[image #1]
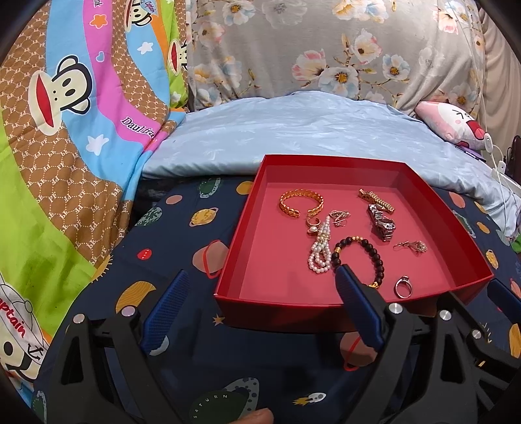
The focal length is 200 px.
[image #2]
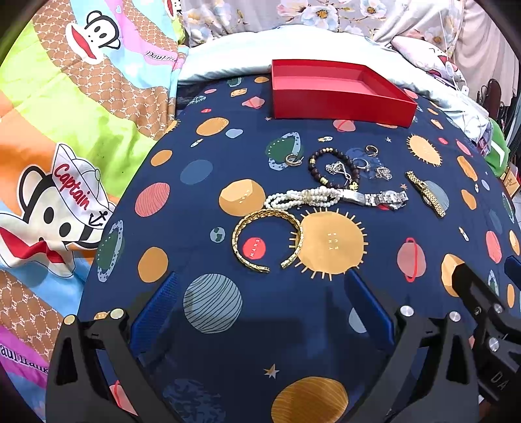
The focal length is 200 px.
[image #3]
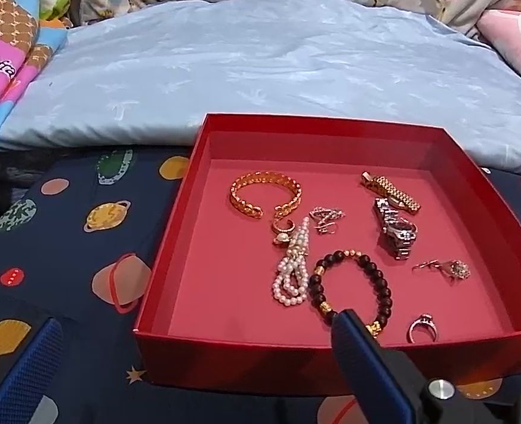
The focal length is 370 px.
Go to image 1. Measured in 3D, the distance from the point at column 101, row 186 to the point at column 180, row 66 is 75cm.
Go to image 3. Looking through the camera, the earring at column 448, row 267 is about 25cm away.
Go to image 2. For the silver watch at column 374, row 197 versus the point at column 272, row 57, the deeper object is the point at column 272, row 57.
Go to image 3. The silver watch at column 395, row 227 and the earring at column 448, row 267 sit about 5cm from each other.
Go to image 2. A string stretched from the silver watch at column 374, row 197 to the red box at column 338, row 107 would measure 16cm.
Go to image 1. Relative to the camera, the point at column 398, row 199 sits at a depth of 26cm.
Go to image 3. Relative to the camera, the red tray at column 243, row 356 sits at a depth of 15cm.
